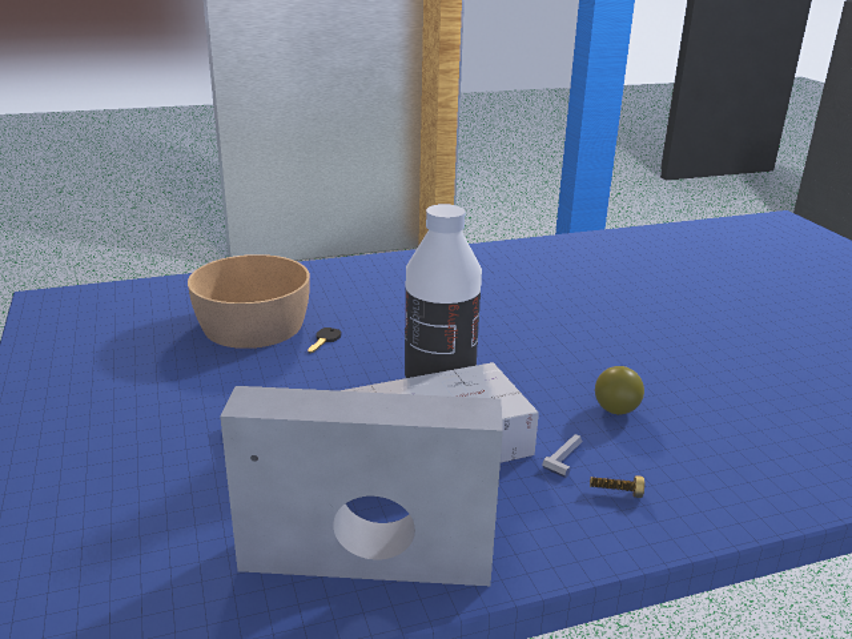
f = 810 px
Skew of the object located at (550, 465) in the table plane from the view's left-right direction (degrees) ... 52
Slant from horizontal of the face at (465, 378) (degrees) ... 0
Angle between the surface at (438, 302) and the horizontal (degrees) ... 90
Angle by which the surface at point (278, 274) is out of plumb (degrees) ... 8
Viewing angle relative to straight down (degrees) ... 63
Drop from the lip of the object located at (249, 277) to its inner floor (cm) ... 4.7
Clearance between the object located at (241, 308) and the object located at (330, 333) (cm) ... 1.8
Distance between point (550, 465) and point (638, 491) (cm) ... 6.6
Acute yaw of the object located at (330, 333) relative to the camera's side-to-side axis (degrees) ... 67
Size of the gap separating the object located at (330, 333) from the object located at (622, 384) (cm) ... 24.9
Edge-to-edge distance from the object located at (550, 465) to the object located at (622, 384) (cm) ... 4.4
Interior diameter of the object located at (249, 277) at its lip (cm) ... 10.9
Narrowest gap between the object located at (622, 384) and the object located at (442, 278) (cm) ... 10.0
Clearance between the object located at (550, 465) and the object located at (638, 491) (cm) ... 1.8
